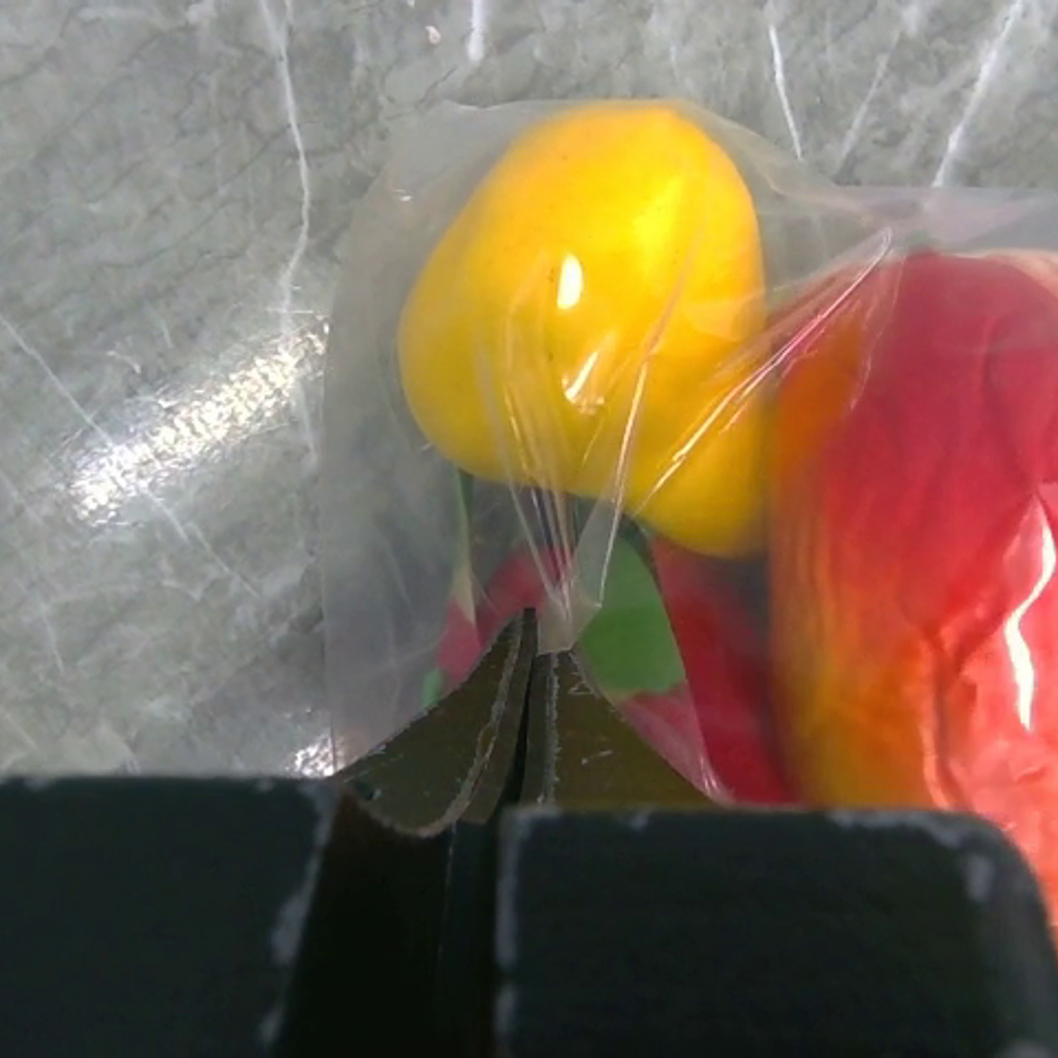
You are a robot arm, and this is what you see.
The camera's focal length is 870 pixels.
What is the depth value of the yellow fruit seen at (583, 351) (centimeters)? 14.3 cm
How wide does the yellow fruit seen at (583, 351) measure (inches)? 2.6 in
